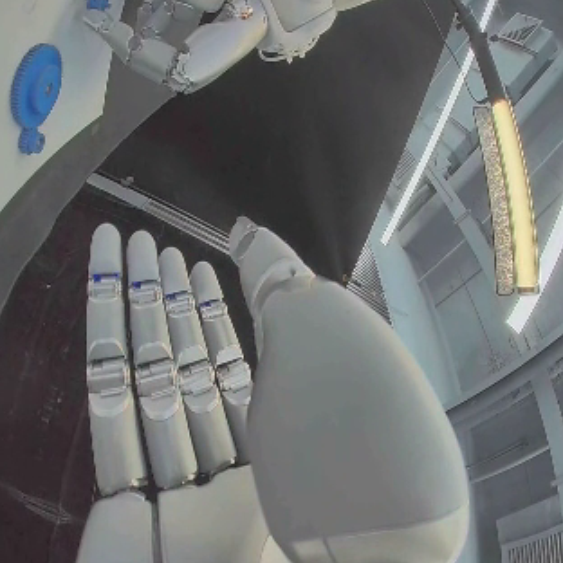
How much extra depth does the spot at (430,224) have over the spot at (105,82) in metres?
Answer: The depth of the spot at (430,224) minus the depth of the spot at (105,82) comes out to 2.40 m.
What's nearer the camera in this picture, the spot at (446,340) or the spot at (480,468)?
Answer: Of the spot at (446,340) and the spot at (480,468), nearest the camera position is the spot at (480,468).
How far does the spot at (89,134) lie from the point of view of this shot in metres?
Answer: Seen from the camera, the spot at (89,134) lies at a depth of 0.26 m.
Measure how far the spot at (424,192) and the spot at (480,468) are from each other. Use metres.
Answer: Taking depth into account, the spot at (424,192) and the spot at (480,468) are 2.60 m apart.
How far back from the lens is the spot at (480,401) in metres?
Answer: The distance between the camera and the spot at (480,401) comes out to 1.44 m.
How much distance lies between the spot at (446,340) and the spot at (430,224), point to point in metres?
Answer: The 3D distance between the spot at (446,340) and the spot at (430,224) comes to 1.14 m.
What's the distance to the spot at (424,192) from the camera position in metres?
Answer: The spot at (424,192) has a depth from the camera of 2.80 m.
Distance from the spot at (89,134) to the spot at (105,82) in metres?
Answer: The estimated distance from the spot at (89,134) to the spot at (105,82) is 0.06 m.
